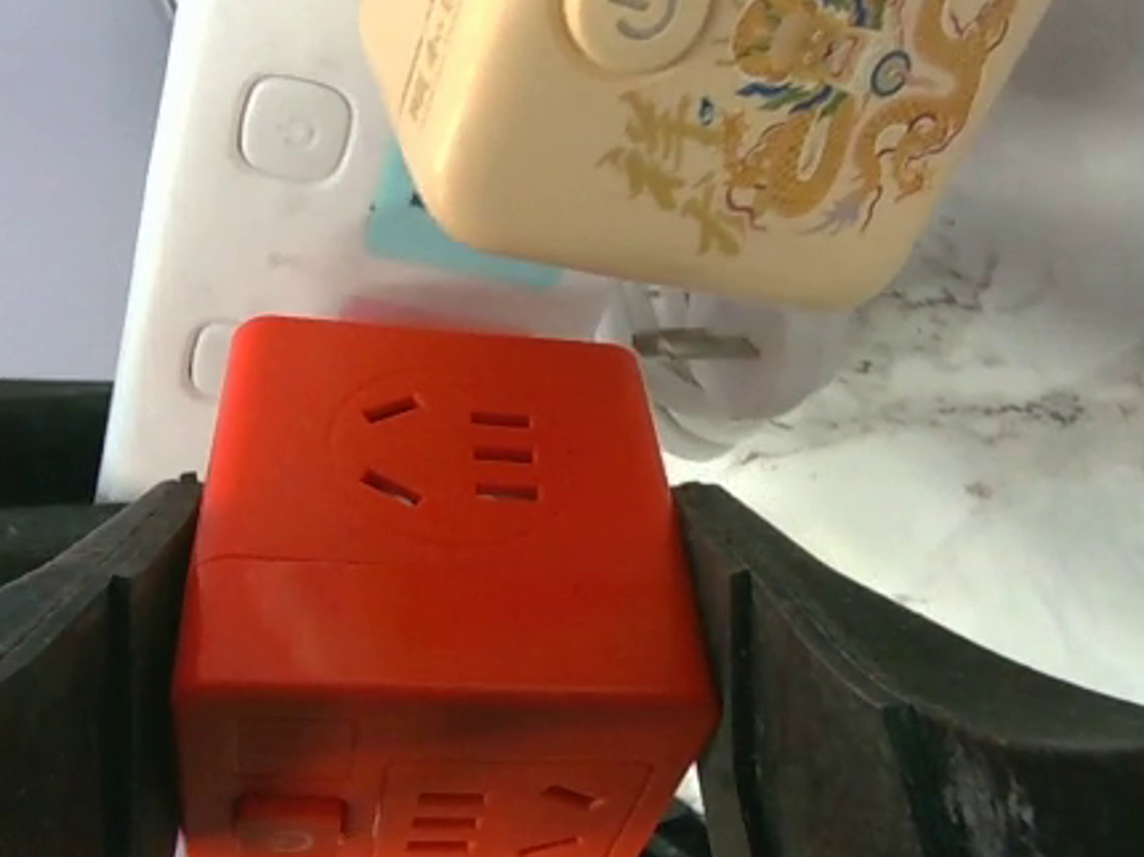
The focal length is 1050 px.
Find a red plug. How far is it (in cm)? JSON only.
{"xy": [421, 530], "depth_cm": 12.0}
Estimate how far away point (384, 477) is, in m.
0.125
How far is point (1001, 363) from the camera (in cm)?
20.3
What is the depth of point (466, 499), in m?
0.124
